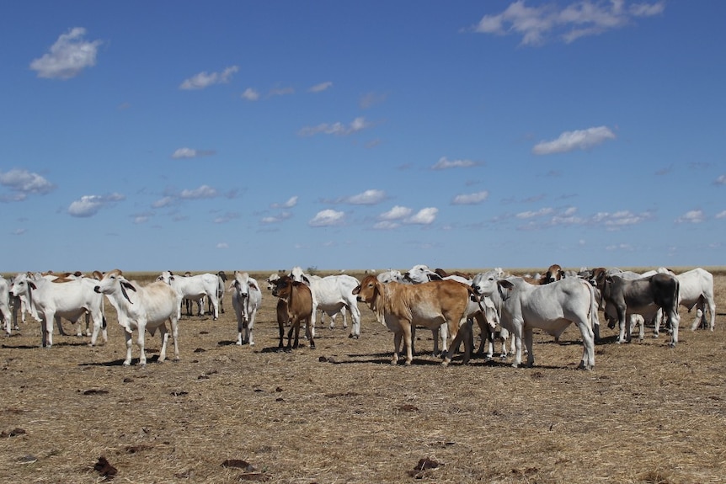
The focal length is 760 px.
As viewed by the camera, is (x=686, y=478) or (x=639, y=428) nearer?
(x=686, y=478)

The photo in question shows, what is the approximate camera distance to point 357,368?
650 inches

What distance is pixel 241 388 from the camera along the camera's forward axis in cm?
1408

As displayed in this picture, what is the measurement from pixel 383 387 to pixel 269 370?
11.9 feet

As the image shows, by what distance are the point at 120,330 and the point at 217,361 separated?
1124cm

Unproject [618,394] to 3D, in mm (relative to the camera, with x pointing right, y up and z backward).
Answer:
(4235, -2526, -12586)

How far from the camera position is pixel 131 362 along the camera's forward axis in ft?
59.7

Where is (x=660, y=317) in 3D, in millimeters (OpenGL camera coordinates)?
(10325, -2629, -26344)

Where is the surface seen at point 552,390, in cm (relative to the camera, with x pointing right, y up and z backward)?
(326, -256, -1302)

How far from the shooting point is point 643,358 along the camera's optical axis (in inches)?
685

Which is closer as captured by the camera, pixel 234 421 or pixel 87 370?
pixel 234 421

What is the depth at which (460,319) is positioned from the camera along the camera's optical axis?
1664 centimetres

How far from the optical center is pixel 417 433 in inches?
398

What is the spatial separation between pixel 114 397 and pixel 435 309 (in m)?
6.99

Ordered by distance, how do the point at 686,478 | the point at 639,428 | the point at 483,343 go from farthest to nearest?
the point at 483,343, the point at 639,428, the point at 686,478

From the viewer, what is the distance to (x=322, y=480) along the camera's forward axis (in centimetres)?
818

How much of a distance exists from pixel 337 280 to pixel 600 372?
39.6 feet

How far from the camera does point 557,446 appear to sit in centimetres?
916

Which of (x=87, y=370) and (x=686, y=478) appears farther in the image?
(x=87, y=370)

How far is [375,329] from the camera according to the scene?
28.3 meters

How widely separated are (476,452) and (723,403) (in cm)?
496

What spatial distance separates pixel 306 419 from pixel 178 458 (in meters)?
2.46

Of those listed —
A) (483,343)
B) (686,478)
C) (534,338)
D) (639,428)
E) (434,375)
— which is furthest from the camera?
(534,338)
